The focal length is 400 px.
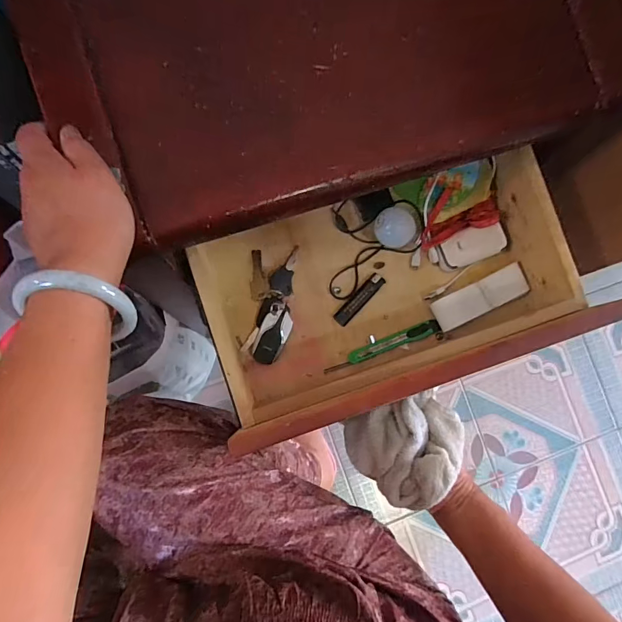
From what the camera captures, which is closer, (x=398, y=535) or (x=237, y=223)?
(x=237, y=223)

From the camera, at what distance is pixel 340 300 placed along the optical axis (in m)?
0.50

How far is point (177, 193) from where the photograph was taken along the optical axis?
345 millimetres

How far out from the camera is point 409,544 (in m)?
0.76

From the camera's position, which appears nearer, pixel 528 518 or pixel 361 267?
pixel 361 267

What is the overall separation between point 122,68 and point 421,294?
0.38 m

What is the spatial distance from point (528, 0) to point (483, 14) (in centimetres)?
4.3

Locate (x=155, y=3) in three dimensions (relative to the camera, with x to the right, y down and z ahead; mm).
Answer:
(-129, -250, 373)

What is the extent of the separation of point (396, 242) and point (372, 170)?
13.8 cm

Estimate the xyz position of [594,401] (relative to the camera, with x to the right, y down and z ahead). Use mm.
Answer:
(623, 205, 853)

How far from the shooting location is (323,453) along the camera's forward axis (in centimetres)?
70.9

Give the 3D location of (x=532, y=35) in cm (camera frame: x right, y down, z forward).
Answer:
(20.7, -25.0, 40.7)

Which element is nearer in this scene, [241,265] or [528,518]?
[241,265]

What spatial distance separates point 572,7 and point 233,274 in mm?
422

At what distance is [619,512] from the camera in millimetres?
794

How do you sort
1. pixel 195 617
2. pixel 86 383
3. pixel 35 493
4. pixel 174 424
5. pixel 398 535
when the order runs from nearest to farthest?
pixel 35 493, pixel 86 383, pixel 195 617, pixel 174 424, pixel 398 535

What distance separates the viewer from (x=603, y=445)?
2.728ft

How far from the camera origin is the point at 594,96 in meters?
0.40

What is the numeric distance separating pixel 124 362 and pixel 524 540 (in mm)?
482

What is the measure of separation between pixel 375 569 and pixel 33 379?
0.36m

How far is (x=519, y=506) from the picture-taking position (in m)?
0.79

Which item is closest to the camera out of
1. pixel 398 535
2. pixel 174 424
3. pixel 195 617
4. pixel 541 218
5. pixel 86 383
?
pixel 86 383

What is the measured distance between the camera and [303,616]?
0.28 m
